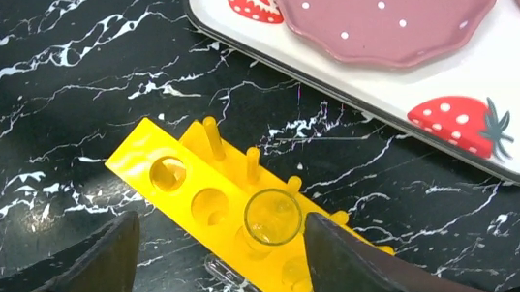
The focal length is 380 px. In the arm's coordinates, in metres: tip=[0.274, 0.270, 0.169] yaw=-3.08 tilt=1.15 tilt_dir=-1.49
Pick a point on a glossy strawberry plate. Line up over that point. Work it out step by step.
Glossy strawberry plate: pixel (378, 0)
Going straight down, the gripper lands at: (227, 238)
Error right in the image ≈ 0.132 m
Error up in the image ≈ 0.213 m
Image right, in the arm's axes = (cos(yaw), sin(yaw)) = (cos(-3.08), sin(-3.08)) = (-0.998, -0.062)
Image up, in the arm's axes = (-sin(yaw), cos(yaw)) = (0.062, -0.998)
Move = error right * image right + error up * image up = 0.132 * (-0.998, -0.062) + 0.213 * (0.062, -0.998) = (-0.119, -0.221) m
Goal = tip + move = (0.274, 0.270) + (-0.119, -0.221) = (0.155, 0.049) m
Distance to move = sqrt((-0.119)^2 + (-0.221)^2) = 0.251 m
Already lined up (within 0.02 m)? 0.251 >= 0.02, so no
